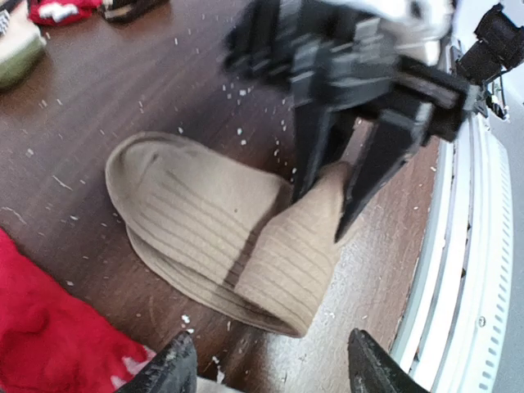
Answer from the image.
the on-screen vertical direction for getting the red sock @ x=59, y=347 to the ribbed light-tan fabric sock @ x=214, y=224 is up
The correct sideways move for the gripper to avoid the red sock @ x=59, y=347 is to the right.
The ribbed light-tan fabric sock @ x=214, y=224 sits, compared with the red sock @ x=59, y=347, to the right in the photo.
